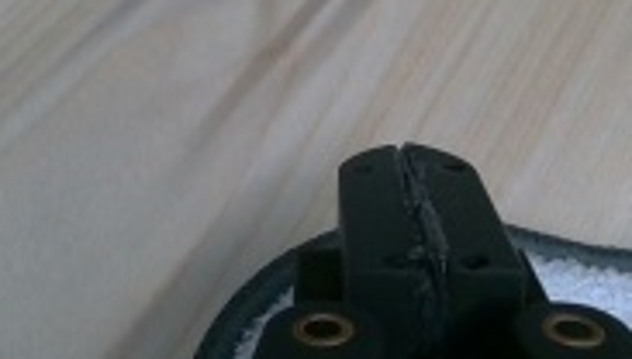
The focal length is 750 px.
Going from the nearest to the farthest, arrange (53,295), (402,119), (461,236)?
(461,236), (53,295), (402,119)

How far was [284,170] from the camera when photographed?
0.133 m

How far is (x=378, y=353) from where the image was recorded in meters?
0.069

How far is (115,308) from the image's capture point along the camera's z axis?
12.1 centimetres

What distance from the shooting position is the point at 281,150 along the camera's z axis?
13.4cm

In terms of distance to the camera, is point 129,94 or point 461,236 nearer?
point 461,236

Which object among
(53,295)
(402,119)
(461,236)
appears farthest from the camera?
(402,119)

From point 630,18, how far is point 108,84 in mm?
107

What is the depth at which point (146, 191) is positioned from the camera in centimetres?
12.8

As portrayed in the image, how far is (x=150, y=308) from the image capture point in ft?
0.398

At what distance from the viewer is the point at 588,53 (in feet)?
0.497

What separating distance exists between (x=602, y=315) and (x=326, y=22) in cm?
8.8

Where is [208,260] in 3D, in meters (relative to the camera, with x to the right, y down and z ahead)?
(-0.018, 0.013, 0.125)

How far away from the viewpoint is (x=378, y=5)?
0.149 metres

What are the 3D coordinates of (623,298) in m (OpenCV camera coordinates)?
(0.047, 0.018, 0.113)

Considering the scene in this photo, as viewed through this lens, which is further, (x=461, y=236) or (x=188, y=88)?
(x=188, y=88)

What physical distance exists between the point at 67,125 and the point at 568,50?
0.098 meters

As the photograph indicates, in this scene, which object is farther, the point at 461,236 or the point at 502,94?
the point at 502,94

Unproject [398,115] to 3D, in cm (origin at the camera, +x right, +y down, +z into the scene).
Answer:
(1.6, -1.2, 14.0)

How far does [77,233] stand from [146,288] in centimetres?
1.5

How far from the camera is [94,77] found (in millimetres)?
135

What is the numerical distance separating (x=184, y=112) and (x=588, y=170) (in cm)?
7.6

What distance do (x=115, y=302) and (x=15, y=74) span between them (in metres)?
0.045
